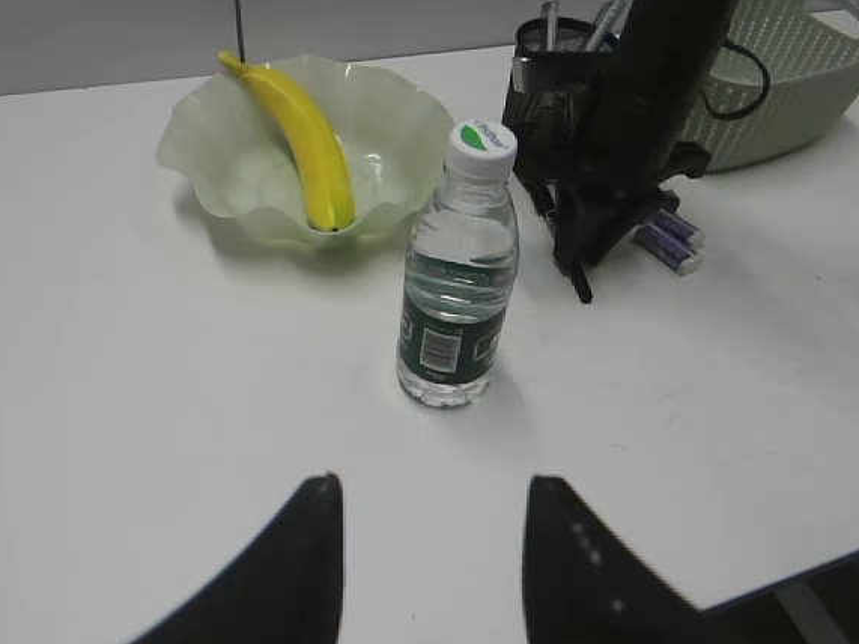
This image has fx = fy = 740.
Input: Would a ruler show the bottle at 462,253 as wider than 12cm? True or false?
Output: False
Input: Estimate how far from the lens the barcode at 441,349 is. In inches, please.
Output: The depth is 15.7in.
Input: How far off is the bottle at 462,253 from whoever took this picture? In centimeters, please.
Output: Approximately 35.8cm.
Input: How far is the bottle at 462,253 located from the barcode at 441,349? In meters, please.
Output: roughly 0.064m
